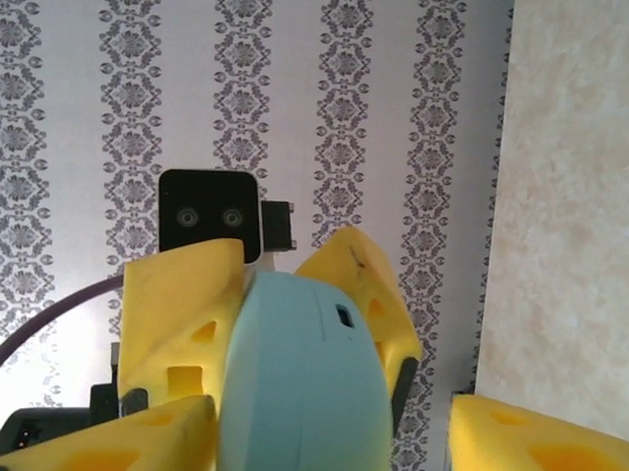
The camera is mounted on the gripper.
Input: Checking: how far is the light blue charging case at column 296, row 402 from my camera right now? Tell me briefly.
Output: Roughly 8.0 centimetres from the viewpoint.
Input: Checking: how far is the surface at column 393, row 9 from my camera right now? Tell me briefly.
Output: Roughly 62.2 centimetres from the viewpoint.
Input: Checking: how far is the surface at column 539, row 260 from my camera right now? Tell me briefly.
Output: Roughly 51.8 centimetres from the viewpoint.
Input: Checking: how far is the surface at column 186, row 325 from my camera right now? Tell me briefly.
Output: Roughly 9.5 centimetres from the viewpoint.
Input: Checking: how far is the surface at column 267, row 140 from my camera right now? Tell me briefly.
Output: Roughly 62.3 centimetres from the viewpoint.
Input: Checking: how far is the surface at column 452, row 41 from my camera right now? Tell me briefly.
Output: Roughly 64.1 centimetres from the viewpoint.
